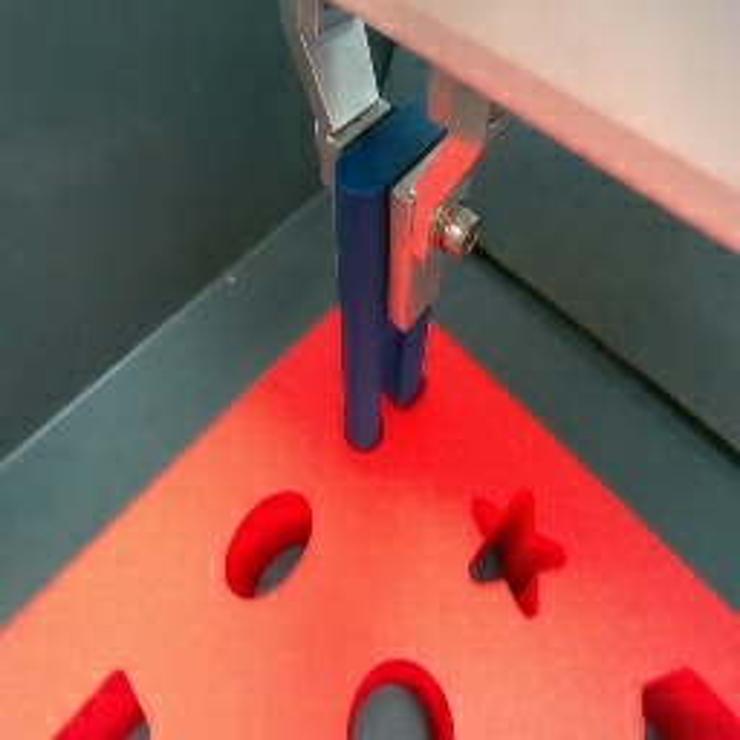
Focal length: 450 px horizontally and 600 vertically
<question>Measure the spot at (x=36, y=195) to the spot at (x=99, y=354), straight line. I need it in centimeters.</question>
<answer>That's roughly 7.2 cm.</answer>
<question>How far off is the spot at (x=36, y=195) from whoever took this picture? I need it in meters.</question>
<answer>About 0.219 m from the camera.</answer>
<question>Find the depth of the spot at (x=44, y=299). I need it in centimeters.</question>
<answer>23.4 cm from the camera.</answer>
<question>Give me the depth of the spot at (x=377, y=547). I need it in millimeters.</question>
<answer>Roughly 173 mm.</answer>
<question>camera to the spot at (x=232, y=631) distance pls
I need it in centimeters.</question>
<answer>About 16.0 cm from the camera.</answer>
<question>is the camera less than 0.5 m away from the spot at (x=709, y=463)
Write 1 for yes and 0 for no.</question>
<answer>1</answer>
